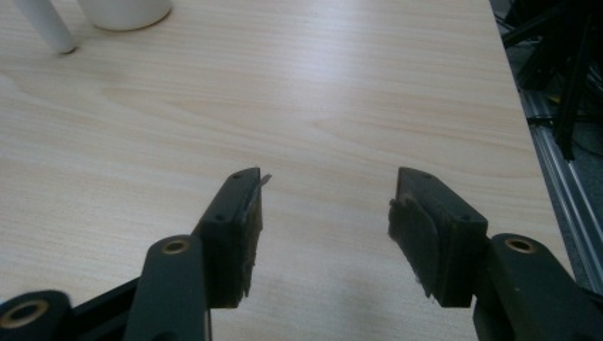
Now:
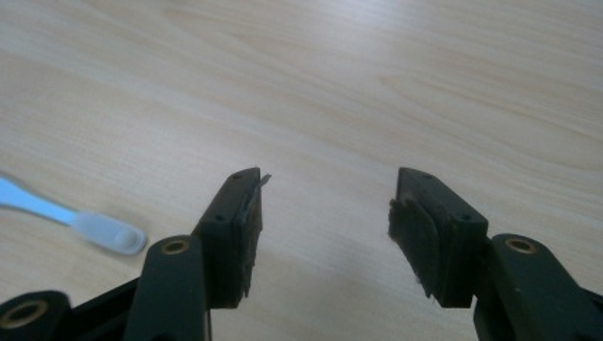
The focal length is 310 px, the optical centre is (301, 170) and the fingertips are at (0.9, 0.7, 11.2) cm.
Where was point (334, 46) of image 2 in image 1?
[266, 100]
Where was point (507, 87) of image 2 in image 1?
[431, 115]
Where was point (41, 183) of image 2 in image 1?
out of view
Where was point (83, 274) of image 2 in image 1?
out of view
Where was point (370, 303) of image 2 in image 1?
out of view
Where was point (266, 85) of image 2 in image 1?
[202, 144]
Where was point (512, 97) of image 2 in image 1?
[438, 123]
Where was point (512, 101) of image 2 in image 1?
[439, 126]
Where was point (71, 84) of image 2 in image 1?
out of view
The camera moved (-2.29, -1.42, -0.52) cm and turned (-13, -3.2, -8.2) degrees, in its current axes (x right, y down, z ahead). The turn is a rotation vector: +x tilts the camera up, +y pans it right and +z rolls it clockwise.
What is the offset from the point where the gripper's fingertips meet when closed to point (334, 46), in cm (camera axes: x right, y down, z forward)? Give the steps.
Same point in image 1: (266, 100)
Lens distortion: small
Without the rotation = (266, 100) rotated by (13, 3.2, 8.2) degrees = (298, 18)
Parallax in x = 298 − 334 = -36 px
Pixels from centre = 298 − 301 = -3 px
Depth = (focal length × move right − pixels from centre × move ahead) ÷ parallax = (310 × (-2.29) − (-3) × (-0.52)) ÷ (-36) = (-709.9 − 1.56) ÷ (-36) = -711.46 ÷ (-36) = 19.8 cm
Right of the camera = (x − centre x) × depth ÷ focal length = (334 − 301) × 19.8 ÷ 310 = 2.1 cm
Down from the camera = (y − centre y) × depth ÷ focal length = (46 − 170) × 19.8 ÷ 310 = -7.9 cm
From the fingertips = (right, down, depth) − fingertips = (2.1, -7.9, 19.8) − (0.9, 0.7, 11.2) = (1.2, -8.6, 8.6) cm
Between the fingers? no
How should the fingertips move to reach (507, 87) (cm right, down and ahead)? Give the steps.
Same point in image 1: (431, 115)
Lens distortion: small
Without the rotation = (431, 115) rotated by (13, 3.2, 8.2) degrees = (473, 59)
Parallax in x = 473 − 507 = -34 px
Pixels from centre = 473 − 301 = 172 px
Depth = (focal length × move right − pixels from centre × move ahead) ÷ parallax = (310 × (-2.29) − 172 × (-0.52)) ÷ (-34) = (-709.9 − (-89.44)) ÷ (-34) = -620.46 ÷ (-34) = 18.2 cm
Right of the camera ≈ 12.2 cm
Down from the camera ≈ -5.0 cm
From the fingertips = (right, down, depth) − fingertips = (12.2, -5.0, 18.2) − (0.9, 0.7, 11.2) = (11.3, -5.7, 7.0) cm
Between the fingers? no
